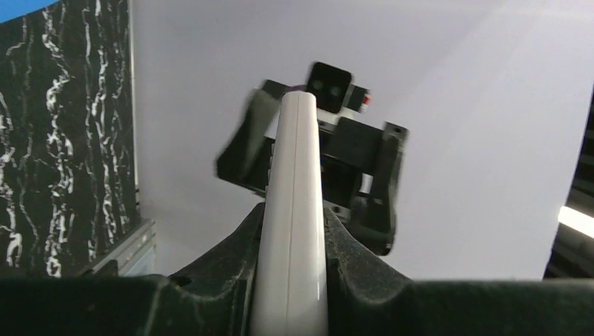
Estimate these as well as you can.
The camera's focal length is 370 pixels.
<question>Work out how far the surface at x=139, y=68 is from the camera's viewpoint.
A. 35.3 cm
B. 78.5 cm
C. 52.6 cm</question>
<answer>B. 78.5 cm</answer>
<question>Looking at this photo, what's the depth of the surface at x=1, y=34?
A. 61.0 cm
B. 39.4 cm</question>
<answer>B. 39.4 cm</answer>
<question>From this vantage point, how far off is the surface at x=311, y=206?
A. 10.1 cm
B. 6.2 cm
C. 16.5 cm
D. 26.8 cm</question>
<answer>A. 10.1 cm</answer>
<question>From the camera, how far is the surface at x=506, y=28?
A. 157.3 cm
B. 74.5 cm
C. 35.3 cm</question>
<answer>B. 74.5 cm</answer>
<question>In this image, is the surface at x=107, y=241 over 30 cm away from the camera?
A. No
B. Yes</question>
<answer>B. Yes</answer>
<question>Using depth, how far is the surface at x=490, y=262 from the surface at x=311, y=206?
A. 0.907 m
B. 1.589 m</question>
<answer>A. 0.907 m</answer>
